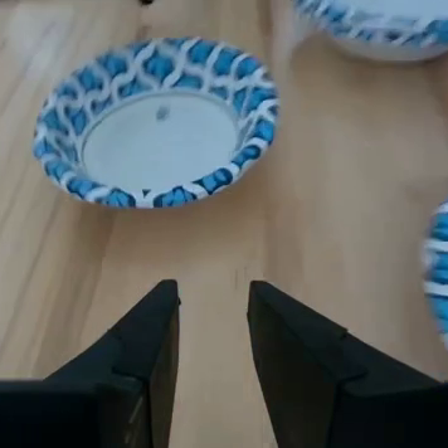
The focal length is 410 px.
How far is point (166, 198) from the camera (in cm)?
24.5
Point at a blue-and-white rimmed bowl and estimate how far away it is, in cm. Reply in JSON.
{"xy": [159, 117], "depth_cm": 35.2}
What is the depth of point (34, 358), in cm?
25.0
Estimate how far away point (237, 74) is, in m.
0.330
